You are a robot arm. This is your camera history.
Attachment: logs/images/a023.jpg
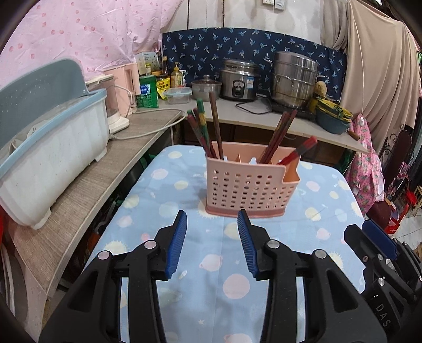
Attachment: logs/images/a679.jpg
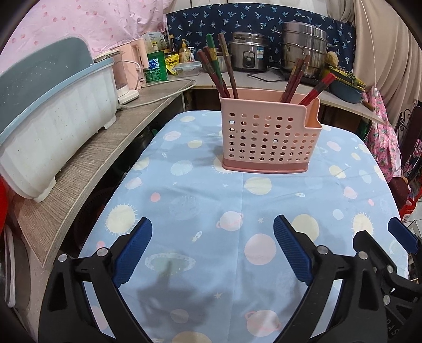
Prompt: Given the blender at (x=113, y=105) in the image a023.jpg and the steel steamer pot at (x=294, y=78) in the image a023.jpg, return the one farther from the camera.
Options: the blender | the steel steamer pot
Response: the steel steamer pot

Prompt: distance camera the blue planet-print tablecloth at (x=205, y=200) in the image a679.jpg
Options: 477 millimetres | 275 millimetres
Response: 275 millimetres

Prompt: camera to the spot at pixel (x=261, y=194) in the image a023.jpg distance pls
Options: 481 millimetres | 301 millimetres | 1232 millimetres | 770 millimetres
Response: 301 millimetres

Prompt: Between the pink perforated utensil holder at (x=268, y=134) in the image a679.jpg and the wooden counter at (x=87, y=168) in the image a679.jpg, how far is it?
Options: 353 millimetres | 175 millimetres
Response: 353 millimetres

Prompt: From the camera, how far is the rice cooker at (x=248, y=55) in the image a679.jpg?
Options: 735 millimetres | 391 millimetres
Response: 735 millimetres

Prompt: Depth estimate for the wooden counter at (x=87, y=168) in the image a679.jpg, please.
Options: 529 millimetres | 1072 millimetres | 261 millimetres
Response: 261 millimetres

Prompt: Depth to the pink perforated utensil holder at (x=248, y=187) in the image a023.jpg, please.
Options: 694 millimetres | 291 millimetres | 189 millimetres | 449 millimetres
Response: 291 millimetres

